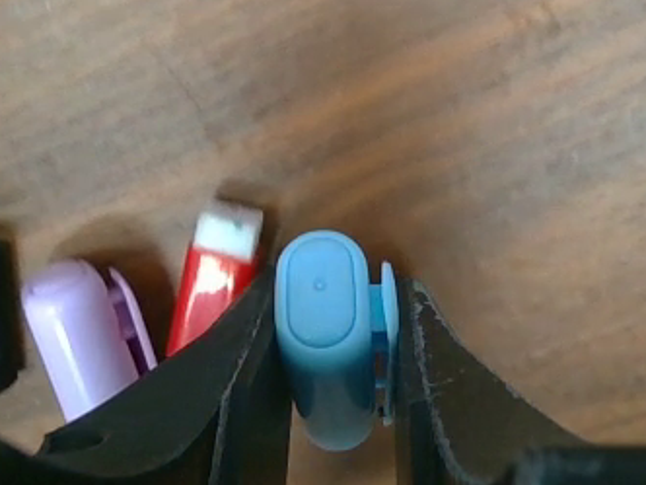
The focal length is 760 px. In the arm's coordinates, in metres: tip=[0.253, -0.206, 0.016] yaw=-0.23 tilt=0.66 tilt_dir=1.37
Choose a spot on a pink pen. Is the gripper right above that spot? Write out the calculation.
Pink pen: pixel (84, 316)
Spot straight below the gripper: (346, 293)
Error right in the image ≈ -0.045 m
Error up in the image ≈ 0.001 m
Image right, in the arm's axes = (cos(yaw), sin(yaw)) = (cos(-0.23), sin(-0.23)) = (0.974, -0.228)
Image up, in the arm's axes = (-sin(yaw), cos(yaw)) = (0.228, 0.974)
Move = error right × image right + error up × image up = -0.045 × (0.974, -0.228) + 0.001 × (0.228, 0.974) = (-0.044, 0.011) m
Goal = tip + move = (0.253, -0.206) + (-0.044, 0.011) = (0.209, -0.195) m
Distance to move = √((-0.044)² + 0.011²) = 0.045 m
Lined up (within 0.02 m)? 0.045 ≥ 0.02, so no
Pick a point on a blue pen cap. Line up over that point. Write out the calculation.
Blue pen cap: pixel (333, 335)
Spot straight below the gripper: (346, 293)
Error right in the image ≈ 0.000 m
Error up in the image ≈ 0.006 m (measured parallel to the ground, though from here the point appears below the landing spot)
Image right, in the arm's axes = (cos(yaw), sin(yaw)) = (cos(-0.23), sin(-0.23)) = (0.974, -0.228)
Image up, in the arm's axes = (-sin(yaw), cos(yaw)) = (0.228, 0.974)
Move = error right × image right + error up × image up = 0.000 × (0.974, -0.228) + 0.006 × (0.228, 0.974) = (0.001, 0.006) m
Goal = tip + move = (0.253, -0.206) + (0.001, 0.006) = (0.254, -0.200) m
Distance to move = √(0.001² + 0.006²) = 0.006 m
Lined up to begin with (within 0.02 m)? 0.006 < 0.02, so yes
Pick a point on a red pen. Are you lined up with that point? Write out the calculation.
Red pen: pixel (222, 260)
Spot straight below the gripper: (346, 293)
Error right in the image ≈ -0.023 m
Error up in the image ≈ 0.009 m
Image right, in the arm's axes = (cos(yaw), sin(yaw)) = (cos(-0.23), sin(-0.23)) = (0.974, -0.228)
Image up, in the arm's axes = (-sin(yaw), cos(yaw)) = (0.228, 0.974)
Move = error right × image right + error up × image up = -0.023 × (0.974, -0.228) + 0.009 × (0.228, 0.974) = (-0.020, 0.014) m
Goal = tip + move = (0.253, -0.206) + (-0.020, 0.014) = (0.233, -0.192) m
Distance to move = √((-0.020)² + 0.014²) = 0.024 m
Lined up (within 0.02 m)? 0.024 ≥ 0.02, so no
